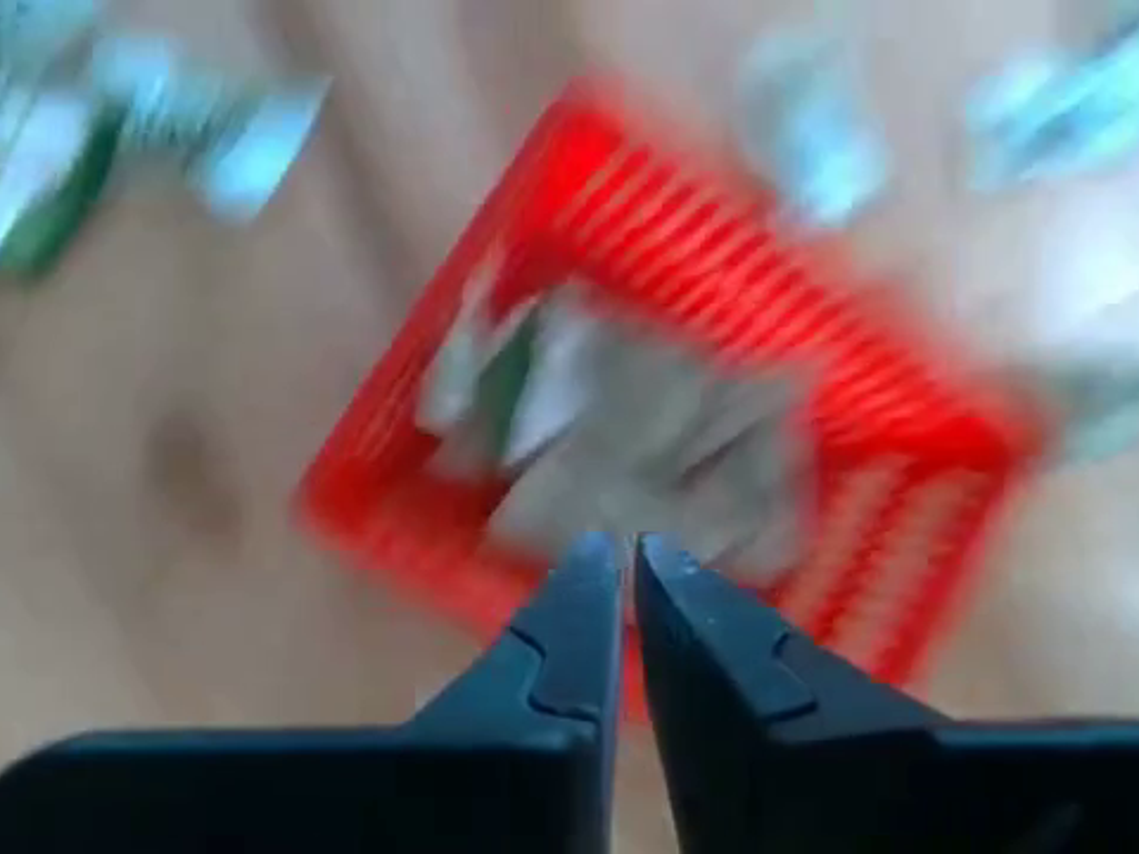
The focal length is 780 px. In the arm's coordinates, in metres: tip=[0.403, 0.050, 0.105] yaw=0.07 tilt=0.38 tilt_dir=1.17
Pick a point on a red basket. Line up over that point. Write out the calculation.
Red basket: at (613, 209)
Going straight down, the gripper lands at: (533, 490)
Gap right in the picture ~ 0.019 m
Gap up in the picture ~ 0.073 m
Picture right, in the arm's axes = (cos(yaw), sin(yaw)) = (cos(0.07), sin(0.07)) = (0.998, 0.070)
Picture up, in the arm's axes = (-sin(yaw), cos(yaw)) = (-0.070, 0.998)
Move = gap right * picture right + gap up * picture up = 0.019 * (0.998, 0.070) + 0.073 * (-0.070, 0.998) = (0.014, 0.074) m
Target = tip + move = (0.403, 0.050) + (0.014, 0.074) = (0.417, 0.124) m
Length of the move = sqrt(0.014**2 + 0.074**2) = 0.075 m
Lined up already (within 0.02 m)? 0.075 >= 0.02, so no
